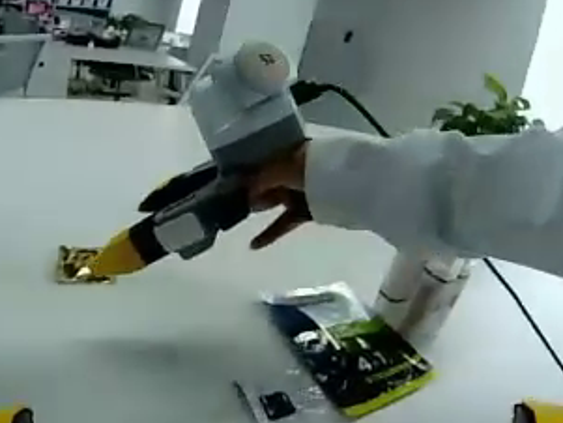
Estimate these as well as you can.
[request] depth of point [446, 27]
Round it. Say it as you would aloud.
[reply] two hundred sixty-six centimetres
[request] dist point [522, 40] to point [72, 380]? Round it. Say it as you would aloud.
[reply] two hundred ninety-six centimetres
[request] Let me know how far beyond point [72, 380] point [522, 40] sits along the viewing direction. Round it. Say it as you would aloud.
[reply] one hundred ninety-four centimetres
[request] Does the sleeve near [548, 203] or point [419, 109] sit farther from the camera?
[reply] point [419, 109]
[request] Depth to point [380, 229], please. Round it. Say it as you would aloud.
[reply] twenty-five centimetres
[request] In terms of distance to the camera, which is greater: point [0, 364] or point [2, 124]?
[reply] point [2, 124]
[request] Estimate the real-world distance between point [446, 27] and the sleeve near [548, 203]. Round it. Say it as you would aloud.
[reply] three hundred eight centimetres
[request] How far would I have to move to get from point [419, 109] to point [0, 364] in a straight line? Round it. Say it as you would aloud.
[reply] three hundred ten centimetres
